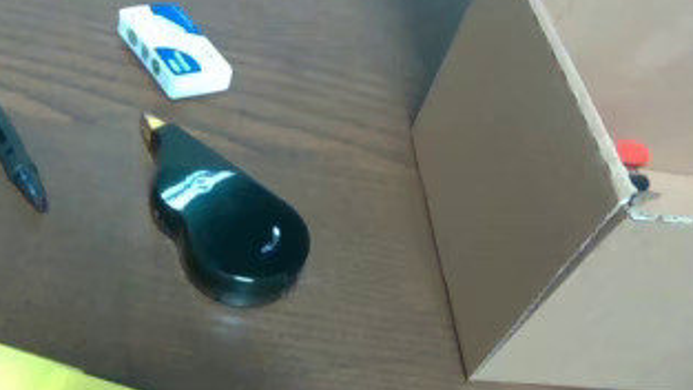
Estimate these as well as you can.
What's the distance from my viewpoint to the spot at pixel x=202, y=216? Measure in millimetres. Somewhere near 256mm.
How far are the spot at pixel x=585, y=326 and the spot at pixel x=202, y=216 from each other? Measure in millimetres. Roughly 135mm in a straight line.
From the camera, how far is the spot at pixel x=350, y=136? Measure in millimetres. Roughly 339mm from the viewpoint.
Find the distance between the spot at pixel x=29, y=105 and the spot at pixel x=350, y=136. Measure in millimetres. Around 142mm, point to point.
